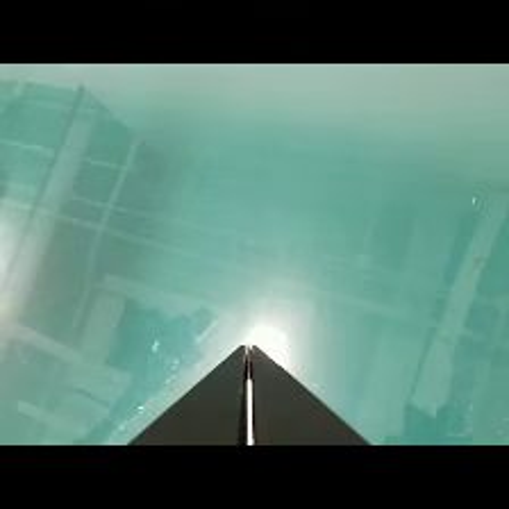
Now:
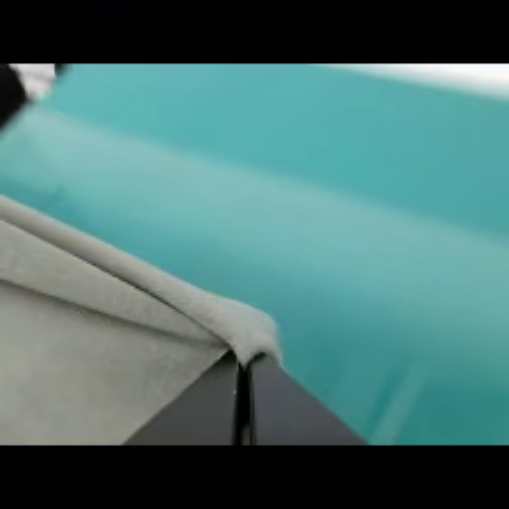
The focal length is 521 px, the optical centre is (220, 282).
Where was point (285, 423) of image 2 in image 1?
on the gripper
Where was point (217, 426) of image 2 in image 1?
on the gripper
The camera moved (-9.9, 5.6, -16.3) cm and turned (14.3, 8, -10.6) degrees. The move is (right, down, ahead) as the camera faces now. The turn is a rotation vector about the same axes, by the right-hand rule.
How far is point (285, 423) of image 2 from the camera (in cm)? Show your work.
In image 1: it moves with the camera, so can't triangulate
Depth by eye ≈ 11.6 cm
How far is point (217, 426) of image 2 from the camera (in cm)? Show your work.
In image 1: it moves with the camera, so can't triangulate
Depth by eye ≈ 11.1 cm
